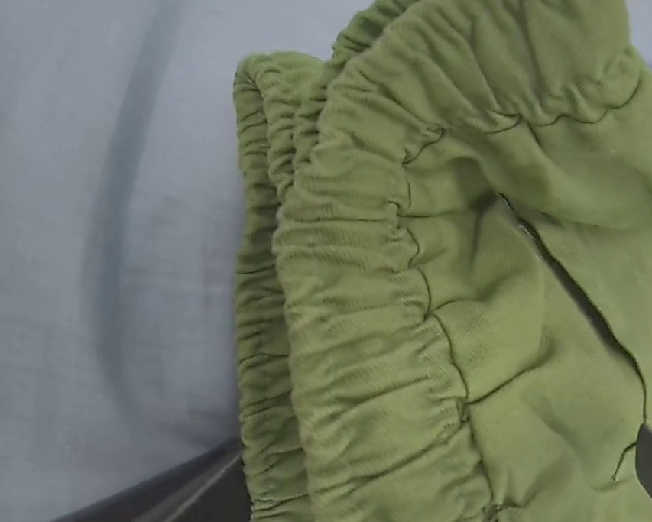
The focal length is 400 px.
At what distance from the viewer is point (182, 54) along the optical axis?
0.10m

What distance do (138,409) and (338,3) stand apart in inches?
5.55

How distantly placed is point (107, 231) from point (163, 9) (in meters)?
0.06

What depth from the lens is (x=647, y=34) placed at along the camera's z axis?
1.529ft

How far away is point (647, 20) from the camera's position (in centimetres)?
46.1

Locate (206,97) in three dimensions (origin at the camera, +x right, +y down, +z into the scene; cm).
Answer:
(-3.2, -4.1, 9.9)

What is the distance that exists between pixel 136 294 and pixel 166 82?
0.167ft

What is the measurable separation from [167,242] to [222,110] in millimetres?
37

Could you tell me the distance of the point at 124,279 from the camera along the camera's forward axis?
8.0cm

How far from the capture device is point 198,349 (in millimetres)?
85

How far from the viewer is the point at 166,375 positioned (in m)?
0.08

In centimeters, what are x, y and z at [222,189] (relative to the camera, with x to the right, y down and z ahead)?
(-2.5, -1.7, 9.7)

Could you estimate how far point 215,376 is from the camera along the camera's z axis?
8.5 cm

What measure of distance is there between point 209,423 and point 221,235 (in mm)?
40

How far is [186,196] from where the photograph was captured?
9.2cm

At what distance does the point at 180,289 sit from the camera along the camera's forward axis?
0.282ft

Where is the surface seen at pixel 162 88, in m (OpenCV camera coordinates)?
(-0.042, -0.041, 0.093)

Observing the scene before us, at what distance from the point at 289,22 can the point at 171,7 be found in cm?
3.8
